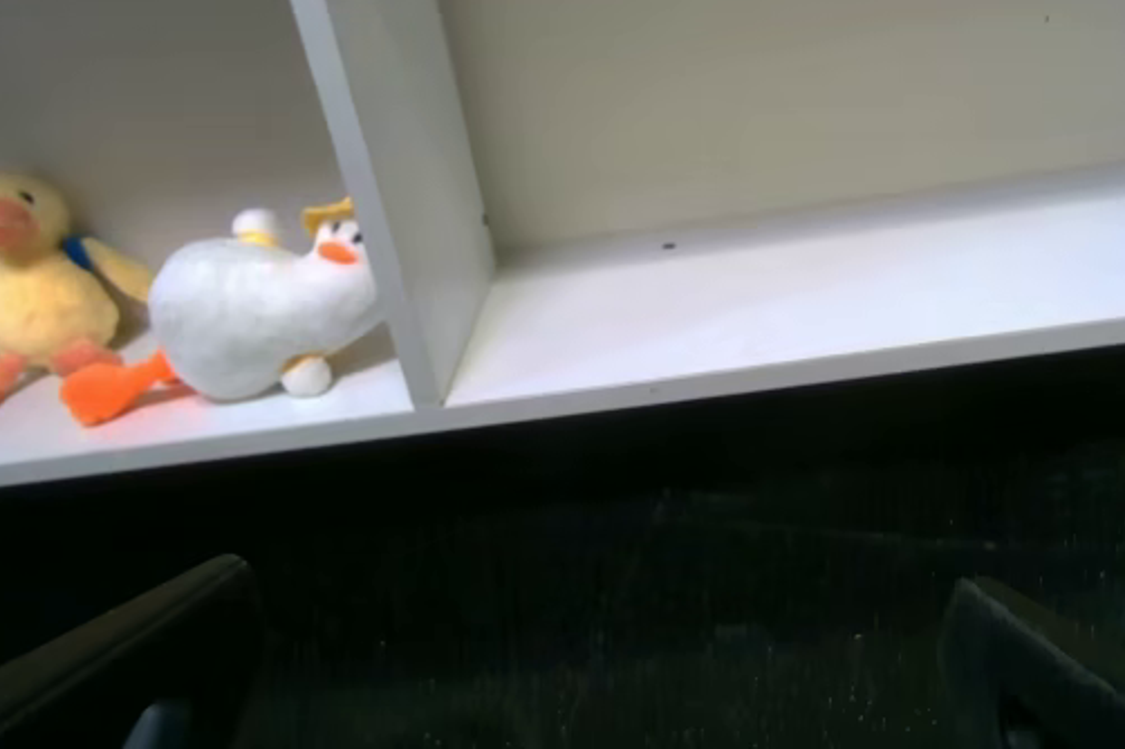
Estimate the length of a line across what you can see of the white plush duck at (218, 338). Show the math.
Physical size ≈ 7.4 cm
Edges: (205, 241), (226, 399)
Apparent size = √((226 - 205)² + (399 - 241)²) = 159 px
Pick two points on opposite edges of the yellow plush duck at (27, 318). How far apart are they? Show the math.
Physical size ≈ 11.6 cm
Edges: (3, 399), (64, 199)
Apparent size = √((64 - 3)² + (399 - 199)²) = 209 px
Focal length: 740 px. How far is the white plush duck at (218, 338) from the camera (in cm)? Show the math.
Distance = focal length · physical size / apparent size = 740 · 7.4 / 159 = 34.4 cm
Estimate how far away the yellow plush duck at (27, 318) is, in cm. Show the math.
Distance = focal length · physical size / apparent size = 740 · 11.6 / 209 = 41.1 cm
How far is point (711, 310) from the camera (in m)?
0.369
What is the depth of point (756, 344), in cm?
33.2
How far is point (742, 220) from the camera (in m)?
0.478
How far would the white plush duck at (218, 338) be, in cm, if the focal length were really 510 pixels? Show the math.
Distance = focal length · physical size / apparent size = 510 · 7.4 / 159 = 23.7 cm
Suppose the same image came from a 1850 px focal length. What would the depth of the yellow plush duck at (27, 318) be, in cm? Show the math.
Distance = focal length · physical size / apparent size = 1850 · 11.6 / 209 = 102.7 cm
